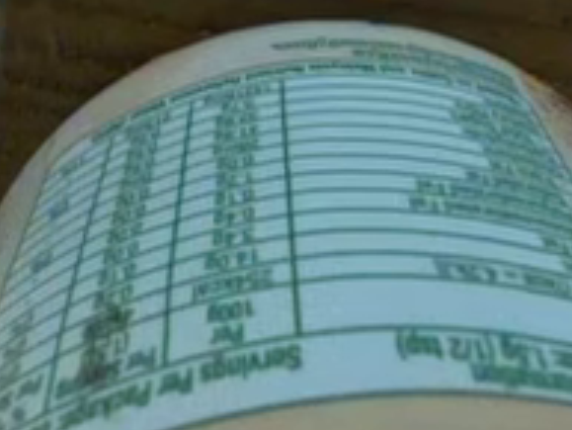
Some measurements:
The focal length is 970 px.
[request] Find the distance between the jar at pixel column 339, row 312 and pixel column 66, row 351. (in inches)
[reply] That's roughly 0.7 in.
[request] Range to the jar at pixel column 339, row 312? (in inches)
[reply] Maybe 2.4 in.
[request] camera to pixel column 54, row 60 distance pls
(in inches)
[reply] Roughly 3.5 in from the viewpoint.
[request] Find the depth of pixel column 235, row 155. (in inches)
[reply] Looks like 2.8 in.
